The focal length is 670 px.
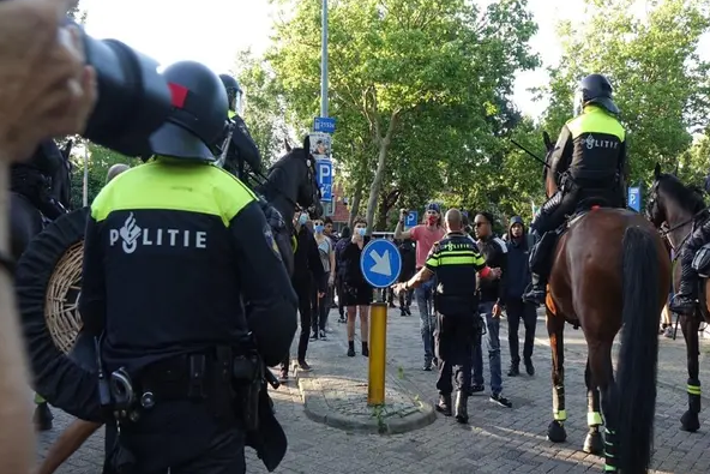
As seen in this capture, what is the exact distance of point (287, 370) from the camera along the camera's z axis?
29.7 feet

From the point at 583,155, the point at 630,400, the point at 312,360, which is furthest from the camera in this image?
the point at 312,360

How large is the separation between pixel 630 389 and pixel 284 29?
1210 inches

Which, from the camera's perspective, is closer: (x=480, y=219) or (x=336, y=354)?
(x=480, y=219)

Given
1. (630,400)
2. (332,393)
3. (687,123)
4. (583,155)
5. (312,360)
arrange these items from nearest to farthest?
(630,400), (583,155), (332,393), (312,360), (687,123)

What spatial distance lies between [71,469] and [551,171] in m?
5.16

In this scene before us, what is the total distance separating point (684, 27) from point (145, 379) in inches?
1508

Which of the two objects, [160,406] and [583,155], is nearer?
[160,406]

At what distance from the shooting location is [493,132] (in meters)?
38.3

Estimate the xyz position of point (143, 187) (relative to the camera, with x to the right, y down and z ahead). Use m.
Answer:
(-0.86, -0.20, 2.76)

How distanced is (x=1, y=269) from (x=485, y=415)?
7.20 m

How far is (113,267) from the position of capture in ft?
8.97

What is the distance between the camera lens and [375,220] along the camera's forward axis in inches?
1700

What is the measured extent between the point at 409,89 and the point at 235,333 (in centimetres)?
2883

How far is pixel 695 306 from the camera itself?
22.4 ft

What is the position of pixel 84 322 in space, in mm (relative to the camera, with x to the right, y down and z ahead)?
(-1187, 374, 2988)

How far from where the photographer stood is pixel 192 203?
2.69 metres

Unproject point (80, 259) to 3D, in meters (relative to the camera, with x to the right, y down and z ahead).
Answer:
(-1.42, 0.12, 3.52)

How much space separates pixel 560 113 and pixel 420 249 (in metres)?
26.8

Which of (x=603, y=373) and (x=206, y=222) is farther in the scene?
(x=603, y=373)

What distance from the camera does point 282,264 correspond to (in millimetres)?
2866

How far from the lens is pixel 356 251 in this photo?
11096 mm

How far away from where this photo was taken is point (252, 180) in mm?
7548
